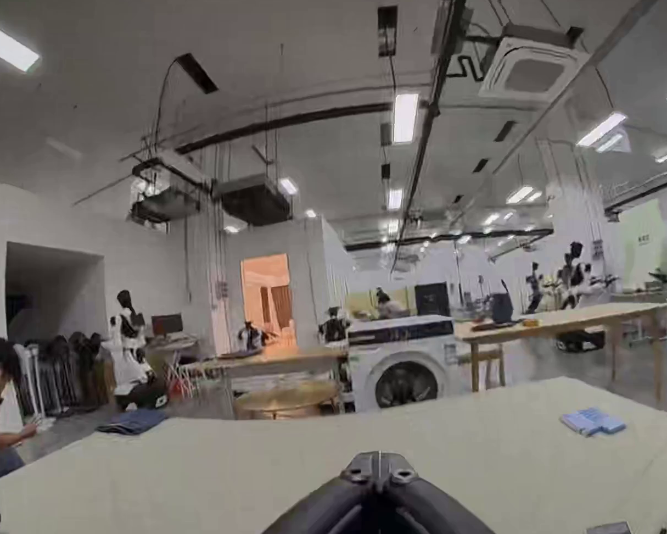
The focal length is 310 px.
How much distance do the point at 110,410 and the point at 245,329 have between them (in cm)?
235.8

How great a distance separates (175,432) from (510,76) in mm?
4082

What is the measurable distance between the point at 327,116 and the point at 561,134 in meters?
5.449

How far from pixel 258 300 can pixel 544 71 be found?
22.132 ft

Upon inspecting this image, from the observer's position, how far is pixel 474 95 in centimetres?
582.7

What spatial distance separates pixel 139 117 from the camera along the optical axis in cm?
538.7

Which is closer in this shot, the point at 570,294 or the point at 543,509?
the point at 543,509

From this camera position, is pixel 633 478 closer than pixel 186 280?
Yes

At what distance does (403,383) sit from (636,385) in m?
2.263

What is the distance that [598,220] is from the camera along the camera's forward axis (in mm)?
5101

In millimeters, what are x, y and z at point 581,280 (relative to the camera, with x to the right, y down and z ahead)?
(3367, 54, 3362)

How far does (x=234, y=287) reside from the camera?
690.7 cm

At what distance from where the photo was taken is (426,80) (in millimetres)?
5410

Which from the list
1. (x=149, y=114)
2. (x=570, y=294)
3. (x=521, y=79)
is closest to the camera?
(x=521, y=79)

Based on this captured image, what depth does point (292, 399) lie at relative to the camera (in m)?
1.871

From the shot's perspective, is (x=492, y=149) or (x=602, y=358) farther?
(x=492, y=149)

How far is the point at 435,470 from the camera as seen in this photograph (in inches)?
22.57

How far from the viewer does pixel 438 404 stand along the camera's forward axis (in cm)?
102.2

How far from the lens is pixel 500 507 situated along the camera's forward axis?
38.2 cm

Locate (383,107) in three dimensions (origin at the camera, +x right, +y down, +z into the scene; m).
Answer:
(0.644, -2.325, 4.167)

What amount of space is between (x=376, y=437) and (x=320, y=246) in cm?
616.5

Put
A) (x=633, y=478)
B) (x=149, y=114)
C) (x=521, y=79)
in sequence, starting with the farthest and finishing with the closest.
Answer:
1. (x=149, y=114)
2. (x=521, y=79)
3. (x=633, y=478)

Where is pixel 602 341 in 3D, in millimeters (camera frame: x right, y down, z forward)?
(3657, 881, 3086)
